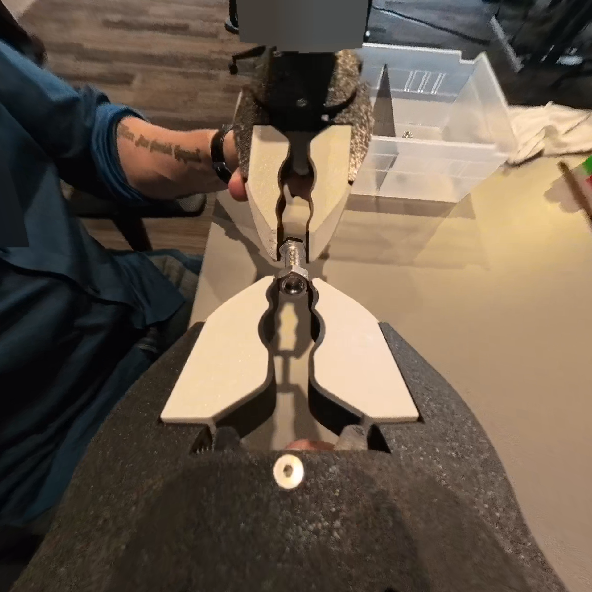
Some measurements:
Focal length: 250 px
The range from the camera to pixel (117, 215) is 17.1 in.
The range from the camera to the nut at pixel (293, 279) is 5.5 in.
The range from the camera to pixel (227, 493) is 1.8 in.
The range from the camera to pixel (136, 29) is 82.0 in.
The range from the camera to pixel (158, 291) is 18.6 in.
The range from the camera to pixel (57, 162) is 13.5 in.
